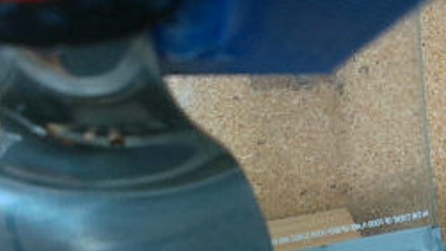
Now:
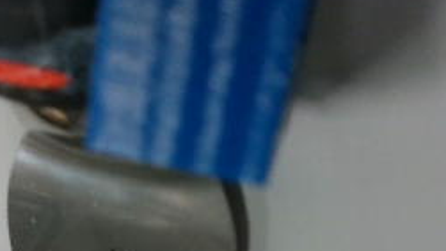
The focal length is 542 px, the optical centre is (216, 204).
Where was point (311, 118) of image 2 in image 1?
out of view
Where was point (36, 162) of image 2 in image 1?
moved
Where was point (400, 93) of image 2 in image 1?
out of view
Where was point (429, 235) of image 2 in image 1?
out of view
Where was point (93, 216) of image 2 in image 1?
moved
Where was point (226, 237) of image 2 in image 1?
moved
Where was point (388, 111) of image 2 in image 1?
out of view
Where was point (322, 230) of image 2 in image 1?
out of view
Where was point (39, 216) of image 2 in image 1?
moved
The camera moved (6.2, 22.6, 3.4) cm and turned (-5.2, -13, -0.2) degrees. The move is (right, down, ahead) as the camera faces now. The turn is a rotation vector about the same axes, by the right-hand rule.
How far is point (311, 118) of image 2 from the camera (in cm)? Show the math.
Same point in image 1: out of view, so can't triangulate
Depth by eye ≈ 8.3 cm
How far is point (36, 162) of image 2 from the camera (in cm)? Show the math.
Same point in image 1: it moved, so can't triangulate
Depth by eye ≈ 8.1 cm
